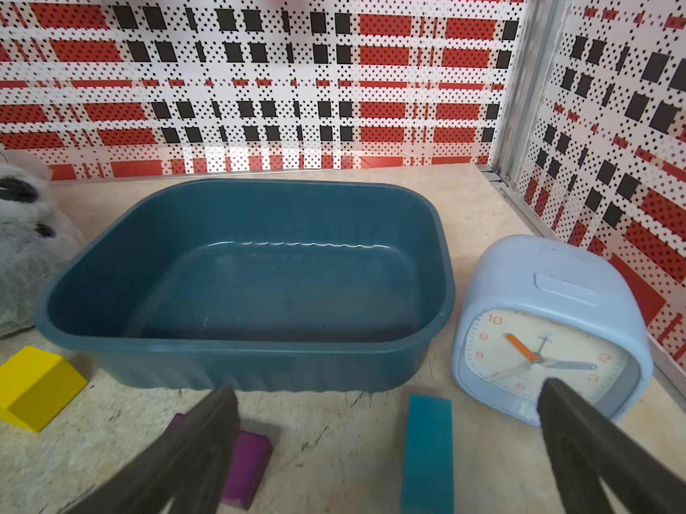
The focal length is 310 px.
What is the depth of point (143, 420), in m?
0.191
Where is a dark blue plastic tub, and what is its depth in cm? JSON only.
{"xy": [250, 285], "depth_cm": 27.1}
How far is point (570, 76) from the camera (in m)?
0.402
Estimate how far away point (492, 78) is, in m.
0.468
